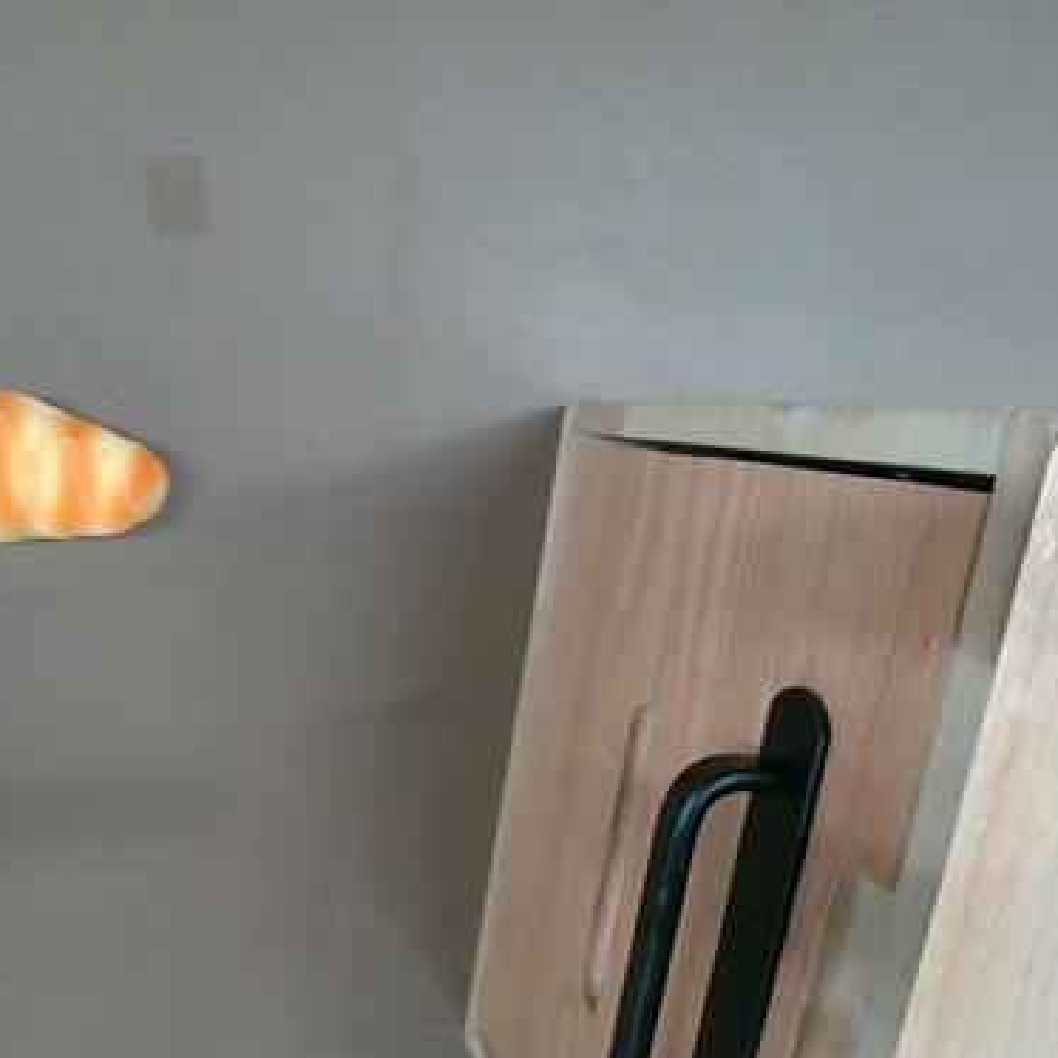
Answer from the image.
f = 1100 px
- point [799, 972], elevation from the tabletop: 28 cm
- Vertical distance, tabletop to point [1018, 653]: 33 cm
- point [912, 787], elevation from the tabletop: 31 cm
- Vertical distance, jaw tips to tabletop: 37 cm
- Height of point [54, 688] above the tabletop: 0 cm
